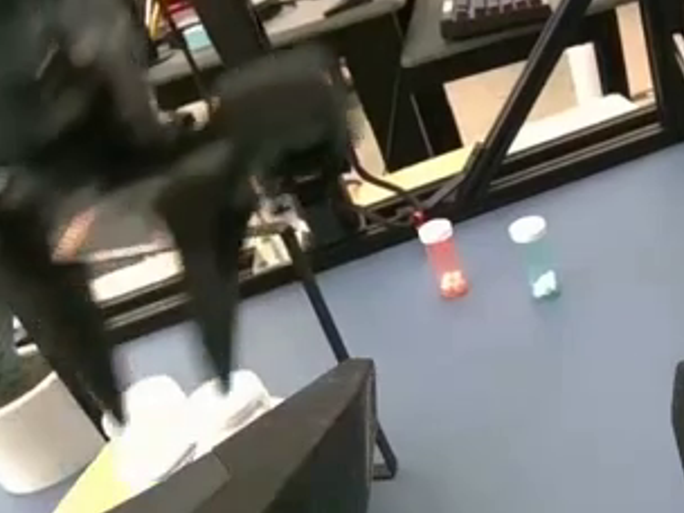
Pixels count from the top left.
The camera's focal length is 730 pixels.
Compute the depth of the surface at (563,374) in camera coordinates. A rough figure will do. approximately 19 inches
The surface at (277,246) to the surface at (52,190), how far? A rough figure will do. approximately 20 inches
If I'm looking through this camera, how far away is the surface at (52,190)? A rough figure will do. approximately 10 inches
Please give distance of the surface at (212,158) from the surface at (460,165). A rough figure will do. approximately 23 inches
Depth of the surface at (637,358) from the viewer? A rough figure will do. approximately 18 inches
